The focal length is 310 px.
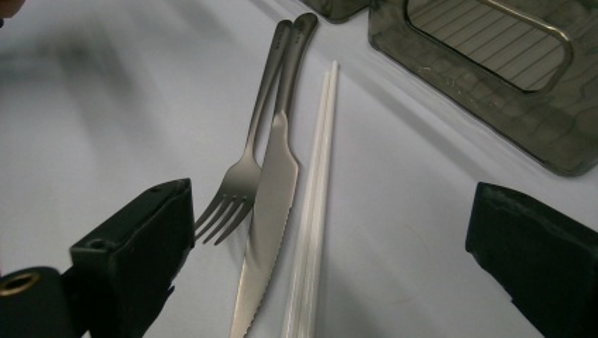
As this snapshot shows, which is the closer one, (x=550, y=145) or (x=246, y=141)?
(x=550, y=145)

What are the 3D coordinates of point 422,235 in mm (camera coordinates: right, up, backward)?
(59, -31, -144)

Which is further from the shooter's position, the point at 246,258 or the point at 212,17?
the point at 212,17

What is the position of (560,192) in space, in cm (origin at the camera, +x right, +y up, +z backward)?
(12.5, -1.1, -14.4)

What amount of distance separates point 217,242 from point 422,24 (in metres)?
0.20

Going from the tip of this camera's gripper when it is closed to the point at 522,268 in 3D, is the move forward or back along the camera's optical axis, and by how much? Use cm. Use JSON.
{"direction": "back", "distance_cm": 4.0}

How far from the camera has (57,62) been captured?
0.855ft

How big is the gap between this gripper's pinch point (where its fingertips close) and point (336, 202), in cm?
4.9

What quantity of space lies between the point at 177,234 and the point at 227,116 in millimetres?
135

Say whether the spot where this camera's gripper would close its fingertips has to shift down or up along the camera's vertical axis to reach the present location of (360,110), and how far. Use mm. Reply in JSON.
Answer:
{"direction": "up", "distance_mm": 45}

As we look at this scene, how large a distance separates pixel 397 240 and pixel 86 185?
0.19m

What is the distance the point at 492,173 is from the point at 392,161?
49 mm

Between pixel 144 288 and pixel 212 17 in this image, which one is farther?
pixel 212 17

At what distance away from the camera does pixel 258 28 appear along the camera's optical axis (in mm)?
243

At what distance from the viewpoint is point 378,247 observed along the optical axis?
0.14 m

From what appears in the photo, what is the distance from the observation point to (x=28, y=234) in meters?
0.18

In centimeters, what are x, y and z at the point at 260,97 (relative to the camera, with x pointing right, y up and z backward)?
(-2.5, 4.7, -20.1)

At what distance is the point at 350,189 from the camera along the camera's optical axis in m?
0.16

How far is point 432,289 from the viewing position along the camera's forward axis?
0.13 meters

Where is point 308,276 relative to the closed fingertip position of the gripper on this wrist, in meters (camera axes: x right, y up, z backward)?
(-0.004, -0.042, -0.030)

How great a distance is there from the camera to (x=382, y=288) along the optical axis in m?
0.14

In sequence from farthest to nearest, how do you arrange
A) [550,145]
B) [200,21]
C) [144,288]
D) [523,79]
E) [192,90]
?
[200,21]
[192,90]
[523,79]
[550,145]
[144,288]

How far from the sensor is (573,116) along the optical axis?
12.6cm

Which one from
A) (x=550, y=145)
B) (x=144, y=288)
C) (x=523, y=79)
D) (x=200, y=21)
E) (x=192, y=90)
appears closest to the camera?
(x=144, y=288)

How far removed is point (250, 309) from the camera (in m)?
0.14

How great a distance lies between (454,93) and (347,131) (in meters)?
0.06

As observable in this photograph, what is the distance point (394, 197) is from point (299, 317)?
0.07 meters
